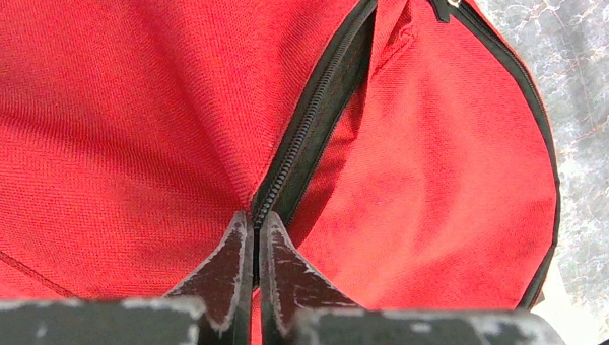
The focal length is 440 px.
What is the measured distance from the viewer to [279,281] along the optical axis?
3.40 inches

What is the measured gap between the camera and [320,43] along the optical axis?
21.2 centimetres

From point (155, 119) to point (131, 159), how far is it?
0.96 inches

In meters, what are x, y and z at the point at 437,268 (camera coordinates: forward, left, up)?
(0.292, -0.085, -0.062)

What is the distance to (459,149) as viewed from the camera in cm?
27.0

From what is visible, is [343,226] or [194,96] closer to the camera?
[194,96]

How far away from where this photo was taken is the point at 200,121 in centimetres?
21.0

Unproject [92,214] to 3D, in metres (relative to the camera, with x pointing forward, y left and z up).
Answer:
(0.196, 0.099, -0.020)

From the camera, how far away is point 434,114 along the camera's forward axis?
25.9 cm

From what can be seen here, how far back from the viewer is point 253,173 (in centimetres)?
19.1

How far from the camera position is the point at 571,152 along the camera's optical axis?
0.397 metres

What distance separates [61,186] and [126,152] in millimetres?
34

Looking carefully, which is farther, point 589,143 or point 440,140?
point 589,143

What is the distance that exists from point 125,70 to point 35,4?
0.058m

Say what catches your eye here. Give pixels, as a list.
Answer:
- zipper [314,124]

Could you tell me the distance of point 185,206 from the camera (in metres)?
0.214

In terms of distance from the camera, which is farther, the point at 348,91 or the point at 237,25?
the point at 348,91

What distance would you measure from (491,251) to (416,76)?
0.418 ft
